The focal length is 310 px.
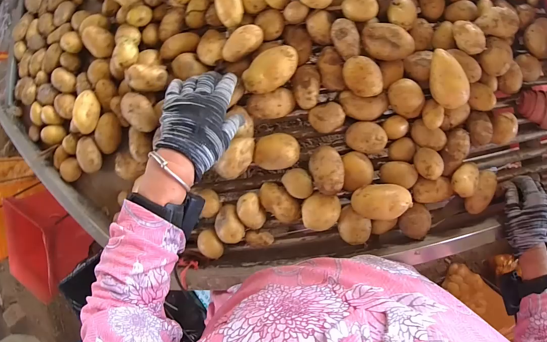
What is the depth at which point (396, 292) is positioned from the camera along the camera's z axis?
0.764 feet

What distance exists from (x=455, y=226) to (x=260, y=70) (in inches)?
14.07

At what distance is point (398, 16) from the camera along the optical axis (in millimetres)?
355

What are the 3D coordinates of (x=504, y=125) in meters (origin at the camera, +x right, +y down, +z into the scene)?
(0.333, -0.058, 0.355)

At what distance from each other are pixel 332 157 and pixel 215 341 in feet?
0.865

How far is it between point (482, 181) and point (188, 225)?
1.331 feet

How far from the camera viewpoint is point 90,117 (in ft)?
1.395

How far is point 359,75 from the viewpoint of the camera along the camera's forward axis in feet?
1.178

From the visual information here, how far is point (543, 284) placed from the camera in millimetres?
278

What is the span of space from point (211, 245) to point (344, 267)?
0.216 meters

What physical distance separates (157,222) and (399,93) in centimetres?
32.7

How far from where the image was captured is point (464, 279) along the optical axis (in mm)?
1083

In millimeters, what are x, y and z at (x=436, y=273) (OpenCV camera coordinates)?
(711, 489, 1207)

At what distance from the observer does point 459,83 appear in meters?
0.330

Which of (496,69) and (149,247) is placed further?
(496,69)

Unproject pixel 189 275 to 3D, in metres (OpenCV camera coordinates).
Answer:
(-0.127, 0.155, 0.429)

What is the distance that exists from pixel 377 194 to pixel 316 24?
237mm

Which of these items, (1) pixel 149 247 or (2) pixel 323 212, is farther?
(2) pixel 323 212

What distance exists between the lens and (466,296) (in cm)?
109.2

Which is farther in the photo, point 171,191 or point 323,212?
point 323,212

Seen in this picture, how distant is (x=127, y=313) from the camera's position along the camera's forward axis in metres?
0.252
